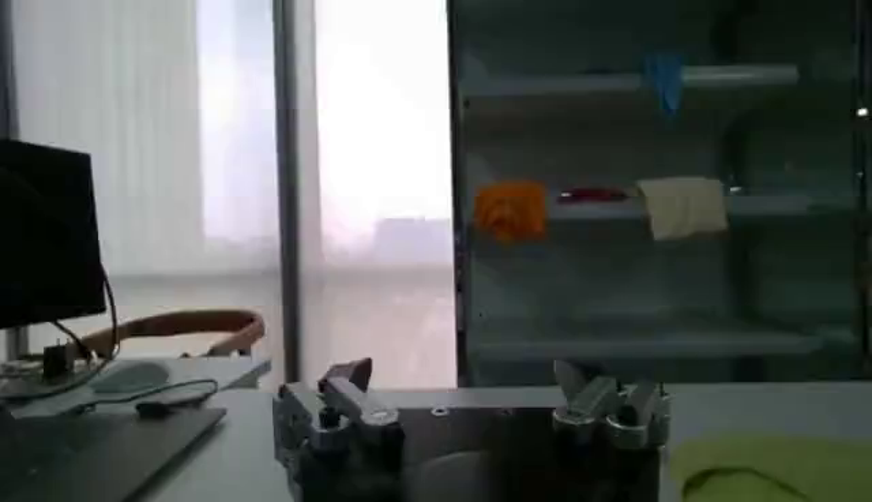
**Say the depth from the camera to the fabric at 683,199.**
1157 millimetres

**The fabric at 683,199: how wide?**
197 millimetres

